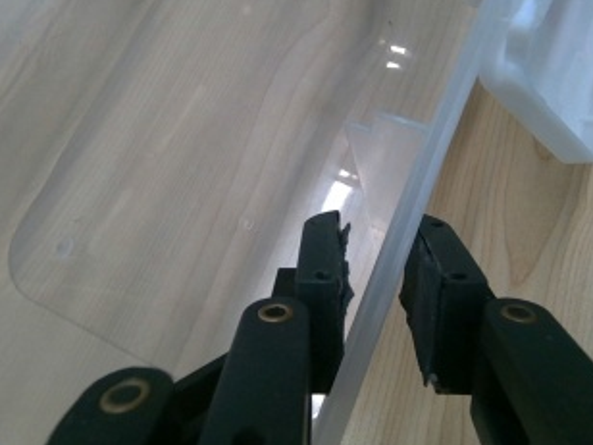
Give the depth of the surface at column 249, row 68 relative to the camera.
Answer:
213mm
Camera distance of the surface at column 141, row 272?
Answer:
197mm
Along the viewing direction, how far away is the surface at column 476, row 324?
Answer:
74mm
